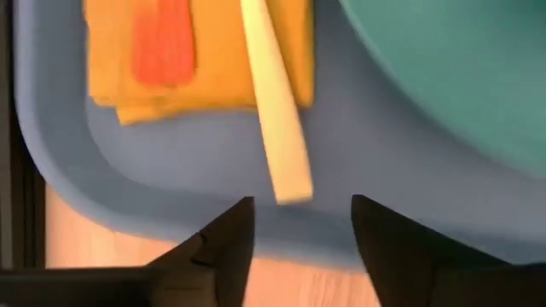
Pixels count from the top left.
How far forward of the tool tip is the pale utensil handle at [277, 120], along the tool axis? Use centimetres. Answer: Approx. 2.9 centimetres.
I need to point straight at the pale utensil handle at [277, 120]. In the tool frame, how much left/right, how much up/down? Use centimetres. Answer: Left by 0.9 centimetres and up by 2.8 centimetres.
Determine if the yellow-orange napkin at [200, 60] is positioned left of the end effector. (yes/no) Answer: Yes.
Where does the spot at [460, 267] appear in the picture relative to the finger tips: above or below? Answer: Below.
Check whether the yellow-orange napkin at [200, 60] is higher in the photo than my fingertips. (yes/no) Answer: Yes.
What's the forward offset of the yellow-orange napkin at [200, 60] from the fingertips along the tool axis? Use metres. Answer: Approx. 0.046 metres.
